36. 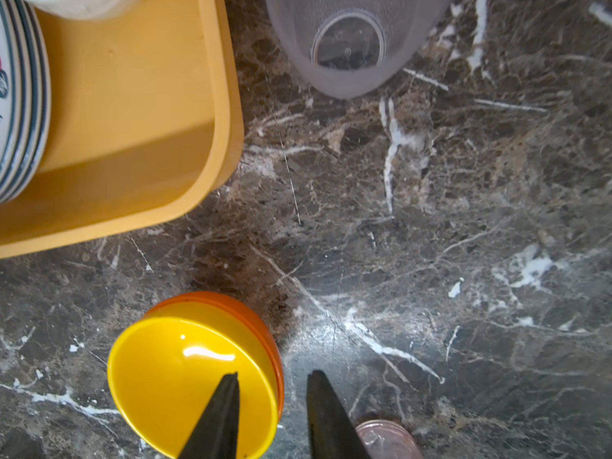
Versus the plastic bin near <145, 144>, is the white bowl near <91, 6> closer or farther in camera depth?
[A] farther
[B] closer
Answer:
[B] closer
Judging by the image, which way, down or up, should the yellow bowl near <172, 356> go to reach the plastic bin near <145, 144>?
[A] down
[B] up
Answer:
[B] up
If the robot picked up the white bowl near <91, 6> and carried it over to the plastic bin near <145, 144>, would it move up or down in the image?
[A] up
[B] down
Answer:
[B] down
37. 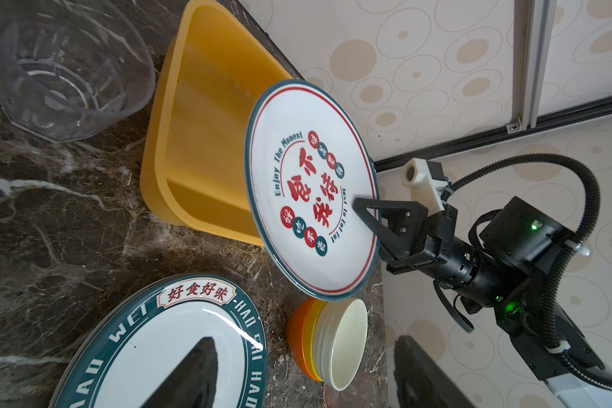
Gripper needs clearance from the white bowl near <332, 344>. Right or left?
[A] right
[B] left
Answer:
[B] left
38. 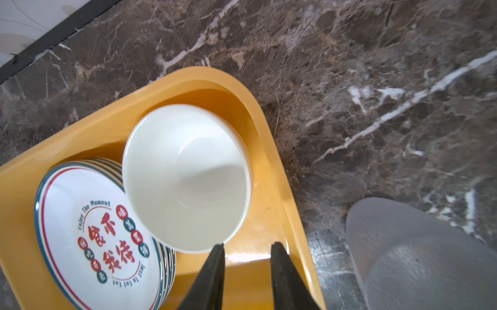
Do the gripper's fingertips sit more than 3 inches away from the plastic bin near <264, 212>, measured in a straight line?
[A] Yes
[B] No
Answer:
[A] Yes
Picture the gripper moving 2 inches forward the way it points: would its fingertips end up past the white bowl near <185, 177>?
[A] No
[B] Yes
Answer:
[A] No
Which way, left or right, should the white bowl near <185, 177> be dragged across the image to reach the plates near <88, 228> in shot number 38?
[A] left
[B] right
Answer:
[A] left
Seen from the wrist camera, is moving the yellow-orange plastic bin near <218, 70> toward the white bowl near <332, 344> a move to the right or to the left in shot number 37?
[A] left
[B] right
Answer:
[B] right
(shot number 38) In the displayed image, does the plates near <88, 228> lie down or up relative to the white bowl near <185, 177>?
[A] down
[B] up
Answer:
[A] down
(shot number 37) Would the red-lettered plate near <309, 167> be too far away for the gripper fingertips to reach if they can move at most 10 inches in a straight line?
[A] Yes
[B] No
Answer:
[B] No
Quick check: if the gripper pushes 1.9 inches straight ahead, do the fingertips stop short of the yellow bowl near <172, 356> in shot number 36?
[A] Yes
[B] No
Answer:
[A] Yes
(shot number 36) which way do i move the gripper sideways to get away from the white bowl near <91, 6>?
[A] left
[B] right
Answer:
[B] right
